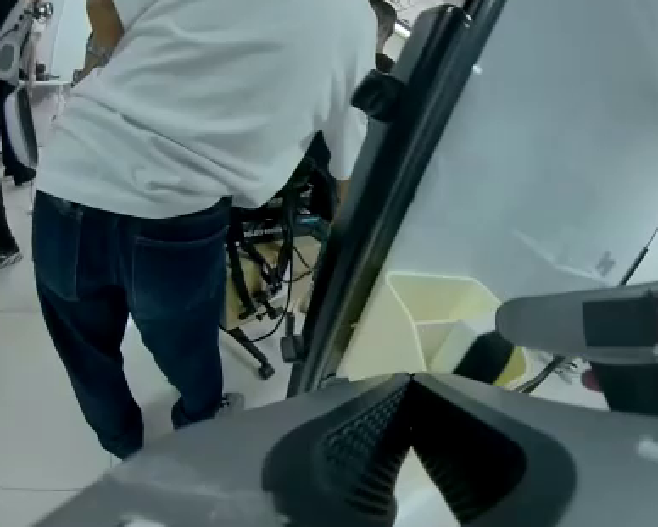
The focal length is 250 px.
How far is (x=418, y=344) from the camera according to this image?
0.485 ft

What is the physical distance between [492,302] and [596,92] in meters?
0.25

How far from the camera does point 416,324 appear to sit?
15.5cm

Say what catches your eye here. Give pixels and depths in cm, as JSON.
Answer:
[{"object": "box", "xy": [429, 310], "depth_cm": 23.8}]

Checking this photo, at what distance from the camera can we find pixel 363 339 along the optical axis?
215 mm

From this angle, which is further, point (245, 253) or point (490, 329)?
point (245, 253)

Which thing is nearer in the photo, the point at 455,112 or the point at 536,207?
the point at 455,112

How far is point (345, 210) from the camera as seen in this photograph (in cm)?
16.0

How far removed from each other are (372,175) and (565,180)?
24.5 centimetres

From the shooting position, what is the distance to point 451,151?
14.6 centimetres

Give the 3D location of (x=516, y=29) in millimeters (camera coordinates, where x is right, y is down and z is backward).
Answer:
(112, -154, -96)

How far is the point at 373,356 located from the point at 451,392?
0.402 ft

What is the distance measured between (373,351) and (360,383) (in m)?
0.11

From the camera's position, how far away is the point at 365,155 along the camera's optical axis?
14.2 cm

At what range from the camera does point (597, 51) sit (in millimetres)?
103

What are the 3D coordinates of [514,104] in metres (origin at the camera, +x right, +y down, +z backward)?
(0.130, -0.118, -0.133)

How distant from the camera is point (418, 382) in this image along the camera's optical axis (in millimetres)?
98

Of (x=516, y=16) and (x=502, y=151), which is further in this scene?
(x=502, y=151)
